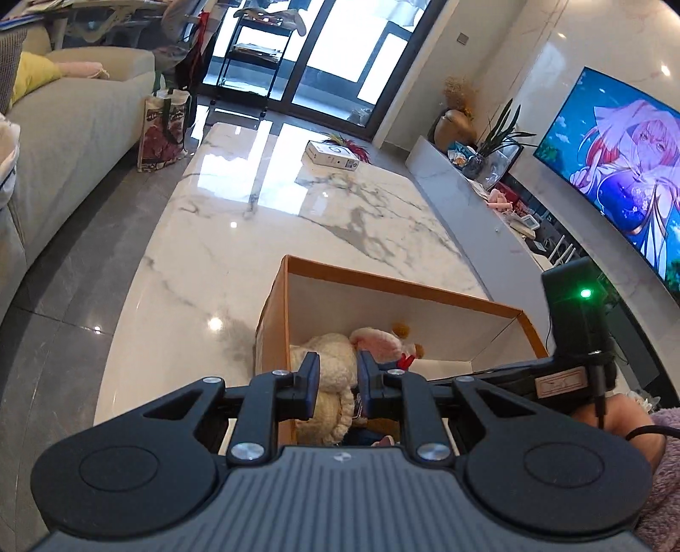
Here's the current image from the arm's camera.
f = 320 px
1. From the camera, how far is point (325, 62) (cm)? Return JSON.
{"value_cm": 224.5}
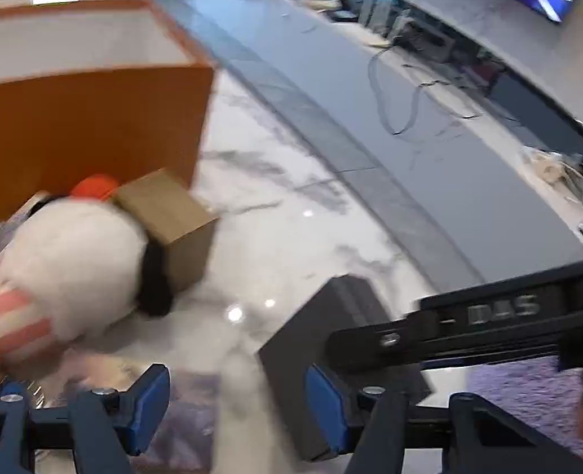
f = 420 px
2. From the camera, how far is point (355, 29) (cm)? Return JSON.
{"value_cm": 148.5}
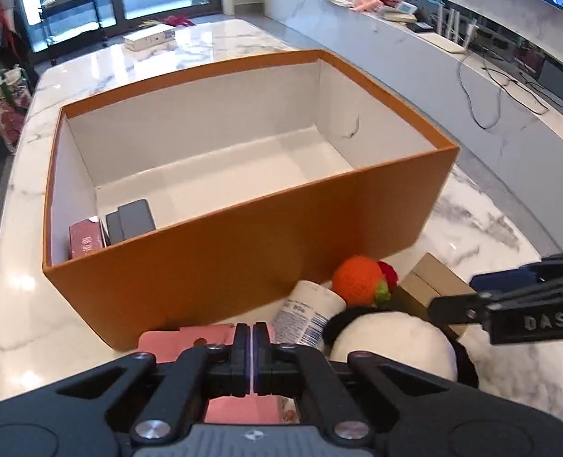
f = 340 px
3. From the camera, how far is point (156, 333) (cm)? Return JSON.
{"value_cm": 22.7}
